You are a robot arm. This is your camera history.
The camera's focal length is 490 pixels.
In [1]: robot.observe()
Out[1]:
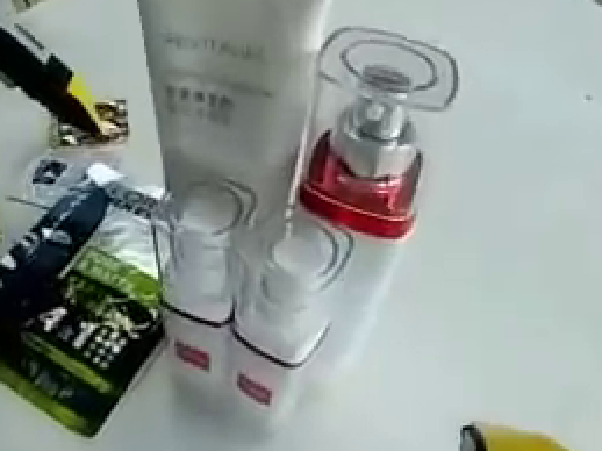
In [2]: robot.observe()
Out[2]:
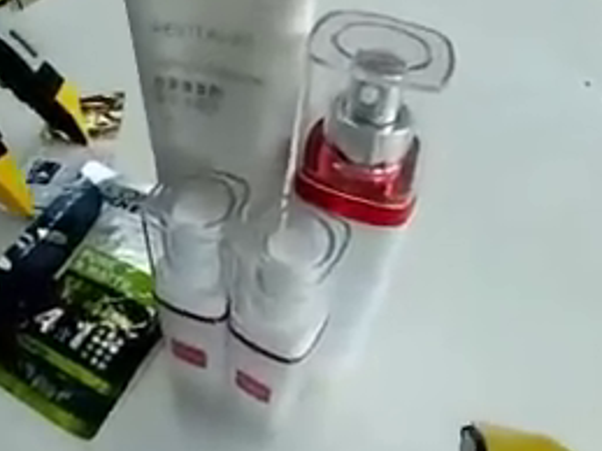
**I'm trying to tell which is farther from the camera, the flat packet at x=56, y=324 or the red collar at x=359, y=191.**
The flat packet

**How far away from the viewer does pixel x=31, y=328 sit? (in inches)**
8.8 inches

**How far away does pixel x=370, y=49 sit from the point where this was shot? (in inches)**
4.8 inches

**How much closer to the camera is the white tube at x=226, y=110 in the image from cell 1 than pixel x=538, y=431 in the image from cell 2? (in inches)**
3.1 inches

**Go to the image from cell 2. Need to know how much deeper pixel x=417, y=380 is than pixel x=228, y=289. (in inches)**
3.5 inches

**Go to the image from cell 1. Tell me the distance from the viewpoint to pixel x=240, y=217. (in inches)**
5.6 inches

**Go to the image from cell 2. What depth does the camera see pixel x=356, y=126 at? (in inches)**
5.2 inches

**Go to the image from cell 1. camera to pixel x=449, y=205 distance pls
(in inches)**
13.3 inches

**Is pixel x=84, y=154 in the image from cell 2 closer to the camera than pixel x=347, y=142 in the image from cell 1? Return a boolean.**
False

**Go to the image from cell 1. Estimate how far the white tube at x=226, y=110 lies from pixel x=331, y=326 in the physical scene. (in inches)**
3.5 inches

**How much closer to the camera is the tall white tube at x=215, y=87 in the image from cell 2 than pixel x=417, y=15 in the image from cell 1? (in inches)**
17.3 inches

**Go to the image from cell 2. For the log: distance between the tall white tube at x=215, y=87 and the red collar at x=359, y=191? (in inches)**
2.0 inches

